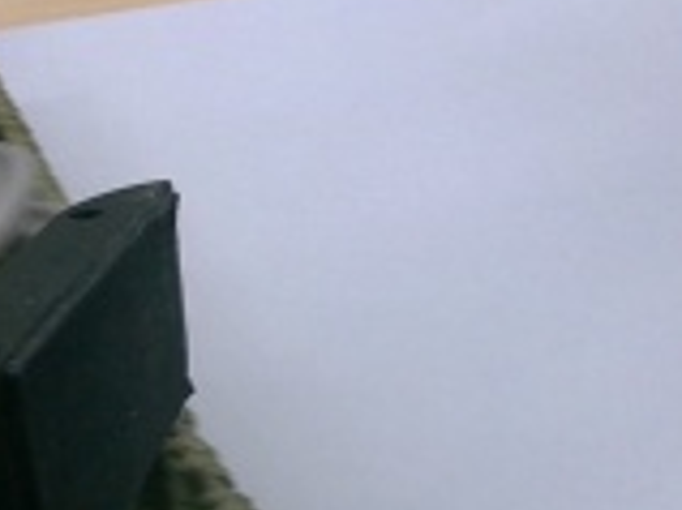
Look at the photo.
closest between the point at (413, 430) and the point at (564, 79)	the point at (413, 430)
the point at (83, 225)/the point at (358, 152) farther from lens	the point at (358, 152)
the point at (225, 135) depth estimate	42.2 centimetres
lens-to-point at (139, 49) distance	46.3 centimetres
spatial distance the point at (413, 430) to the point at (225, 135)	17.2 centimetres
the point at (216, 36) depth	48.1 centimetres
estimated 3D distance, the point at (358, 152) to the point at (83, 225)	33.7 centimetres
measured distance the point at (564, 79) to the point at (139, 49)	22.2 centimetres
